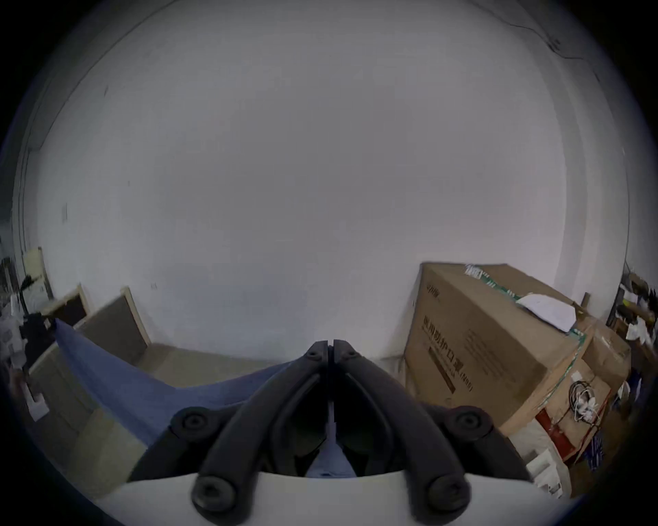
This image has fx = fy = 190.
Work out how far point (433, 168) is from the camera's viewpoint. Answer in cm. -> 60.4 cm, roughly.
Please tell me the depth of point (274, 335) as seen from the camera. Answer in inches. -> Around 31.9 in.
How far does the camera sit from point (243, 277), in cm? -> I'd estimate 71.9 cm.
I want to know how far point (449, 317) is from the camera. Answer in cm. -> Roughly 51.8 cm.
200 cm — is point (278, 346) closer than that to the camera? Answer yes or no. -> yes
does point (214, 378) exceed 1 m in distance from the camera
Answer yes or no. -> no
